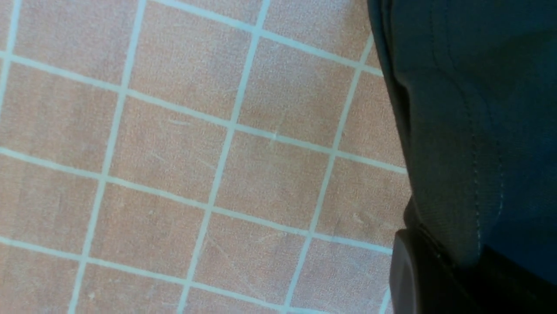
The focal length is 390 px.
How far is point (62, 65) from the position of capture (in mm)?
161

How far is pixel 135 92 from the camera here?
0.17m

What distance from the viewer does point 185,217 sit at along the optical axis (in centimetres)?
17.8

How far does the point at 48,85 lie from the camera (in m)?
0.16

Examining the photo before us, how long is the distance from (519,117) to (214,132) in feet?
0.44

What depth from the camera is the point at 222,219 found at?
18.0 centimetres

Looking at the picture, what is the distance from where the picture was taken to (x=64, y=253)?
0.18 m

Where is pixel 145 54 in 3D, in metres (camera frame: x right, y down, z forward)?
(-0.056, -0.044, 0.163)

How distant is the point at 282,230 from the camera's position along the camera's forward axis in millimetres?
184

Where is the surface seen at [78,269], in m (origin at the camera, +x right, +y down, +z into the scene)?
(-0.090, 0.048, 0.178)

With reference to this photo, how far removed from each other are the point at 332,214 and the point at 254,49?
8.2 cm

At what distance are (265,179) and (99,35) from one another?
91 mm

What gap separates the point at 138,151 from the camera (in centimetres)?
17.1

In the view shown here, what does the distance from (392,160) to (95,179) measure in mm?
133

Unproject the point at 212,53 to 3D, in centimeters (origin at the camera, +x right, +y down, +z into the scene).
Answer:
(-2.8, -4.5, 16.6)

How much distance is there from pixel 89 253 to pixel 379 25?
161 millimetres

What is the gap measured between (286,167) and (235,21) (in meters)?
0.07

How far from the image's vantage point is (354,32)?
0.557 feet
